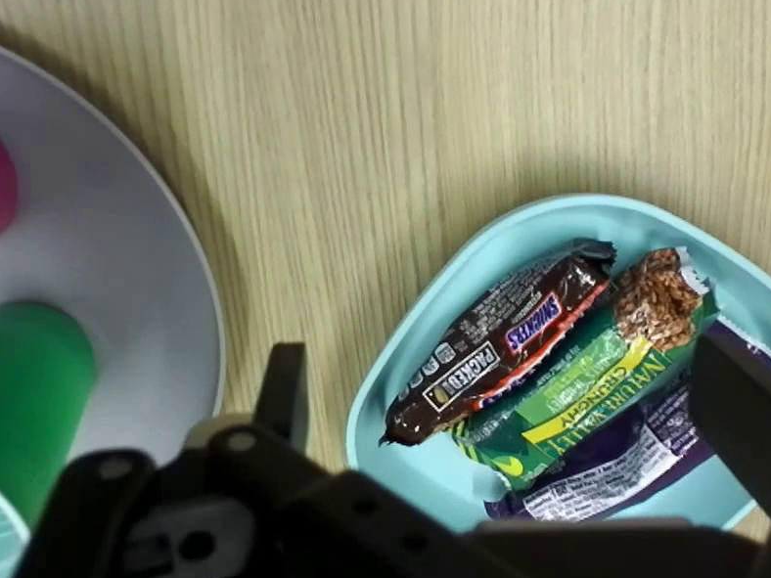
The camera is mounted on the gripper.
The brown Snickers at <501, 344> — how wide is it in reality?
3.7 centimetres
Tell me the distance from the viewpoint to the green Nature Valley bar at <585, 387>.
30.2 centimetres
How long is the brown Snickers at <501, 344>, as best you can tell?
12.5 centimetres
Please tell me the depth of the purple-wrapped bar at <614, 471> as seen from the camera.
31.9 centimetres
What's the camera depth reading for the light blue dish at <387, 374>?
32.3 centimetres
